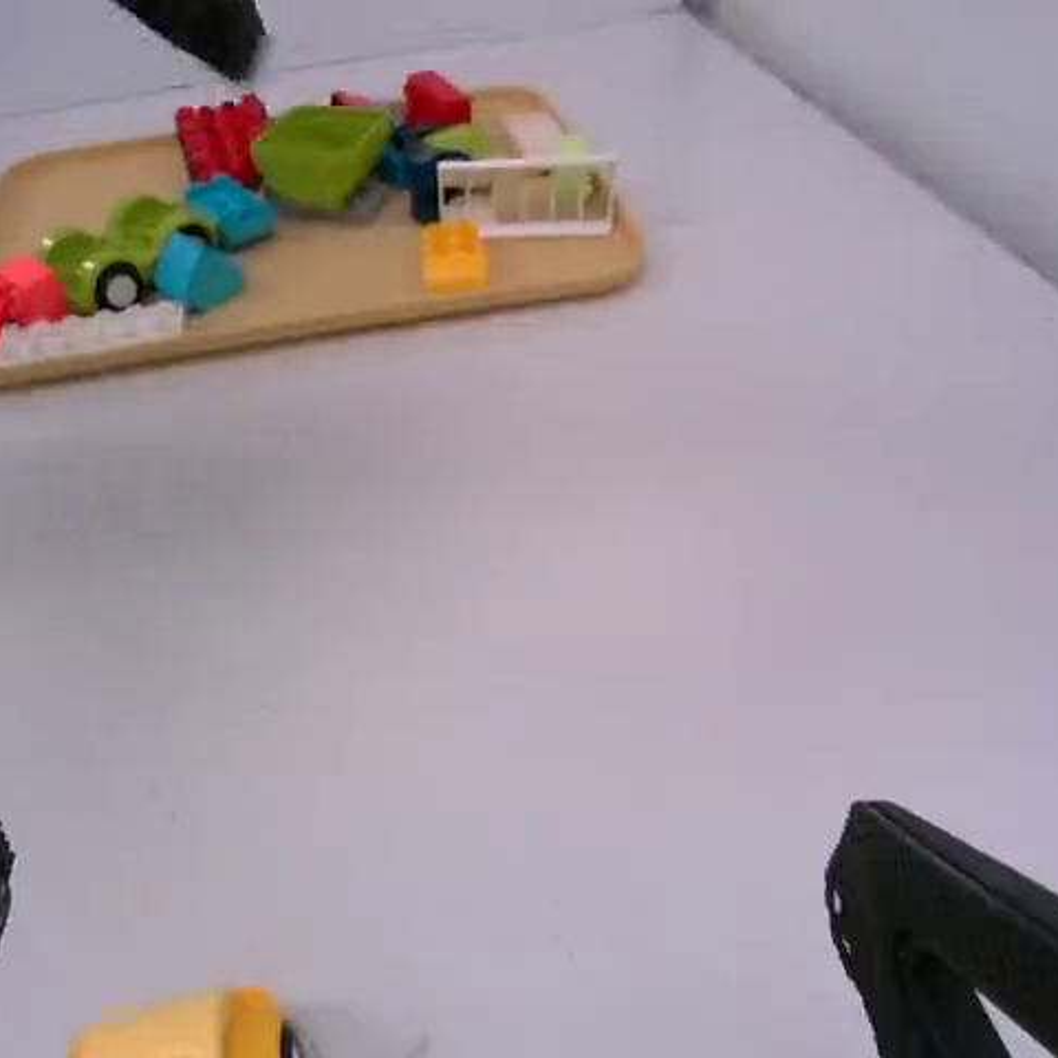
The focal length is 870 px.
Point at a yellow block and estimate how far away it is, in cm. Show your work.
Location: (455, 254)
Opposite edges: (425, 257), (487, 254)
Apparent size = sqrt((487 - 425)^2 + (257 - 254)^2) = 62 px
Physical size: about 3.2 cm
Distance = focal length * physical size / apparent size = 870 * 3.2 / 62 = 44.9 cm
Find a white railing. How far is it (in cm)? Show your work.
Location: (563, 192)
Opposite edges: (440, 200), (614, 194)
Apparent size = sqrt((614 - 440)^2 + (200 - 194)^2) = 174 px
Physical size: about 9.7 cm
Distance = focal length * physical size / apparent size = 870 * 9.7 / 174 = 48.5 cm
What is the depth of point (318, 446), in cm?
38.5
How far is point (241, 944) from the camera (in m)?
0.242
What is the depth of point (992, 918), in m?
0.069
